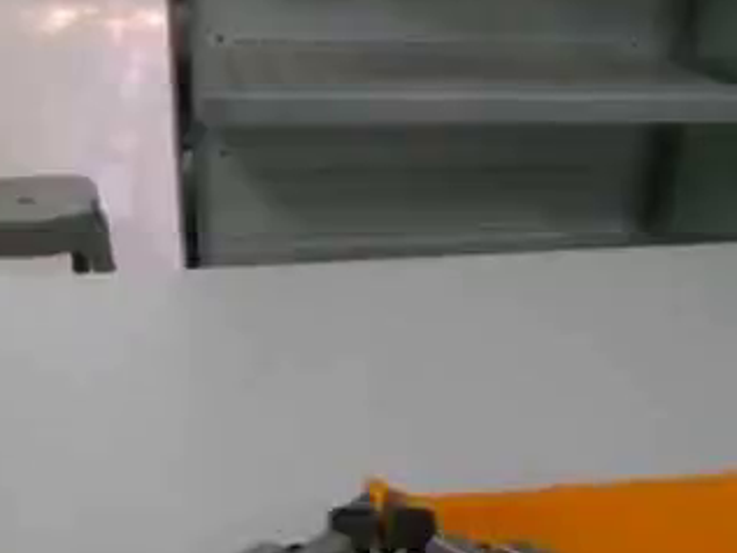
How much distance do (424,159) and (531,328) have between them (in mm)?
1163

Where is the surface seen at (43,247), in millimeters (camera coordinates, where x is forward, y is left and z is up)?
(1283, 553, 49)

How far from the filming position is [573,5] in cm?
145.9

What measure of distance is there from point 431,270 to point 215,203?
109.1 cm

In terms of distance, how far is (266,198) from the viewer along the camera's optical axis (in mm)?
1449

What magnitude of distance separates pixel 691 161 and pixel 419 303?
4.290 ft

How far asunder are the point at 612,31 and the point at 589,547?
1.441 meters

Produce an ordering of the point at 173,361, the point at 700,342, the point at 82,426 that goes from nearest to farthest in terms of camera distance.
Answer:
the point at 82,426, the point at 173,361, the point at 700,342

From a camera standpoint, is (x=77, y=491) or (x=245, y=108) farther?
(x=245, y=108)

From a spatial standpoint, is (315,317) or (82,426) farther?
(315,317)

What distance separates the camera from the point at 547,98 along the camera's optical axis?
3.662 ft

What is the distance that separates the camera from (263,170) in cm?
142.6

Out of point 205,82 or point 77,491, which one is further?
point 205,82

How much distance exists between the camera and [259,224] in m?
1.462

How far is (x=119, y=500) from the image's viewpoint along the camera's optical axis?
227mm

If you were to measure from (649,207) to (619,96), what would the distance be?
51.7cm

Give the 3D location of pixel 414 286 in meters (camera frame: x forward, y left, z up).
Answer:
(0.378, -0.022, -0.006)

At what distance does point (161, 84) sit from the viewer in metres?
1.525

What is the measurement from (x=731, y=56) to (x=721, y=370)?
124.5 centimetres

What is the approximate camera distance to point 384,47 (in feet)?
4.473

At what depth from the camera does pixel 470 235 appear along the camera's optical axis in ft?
5.117

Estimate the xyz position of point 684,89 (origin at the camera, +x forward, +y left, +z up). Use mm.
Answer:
(1235, -490, 288)

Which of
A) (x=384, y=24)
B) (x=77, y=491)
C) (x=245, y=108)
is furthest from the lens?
(x=384, y=24)
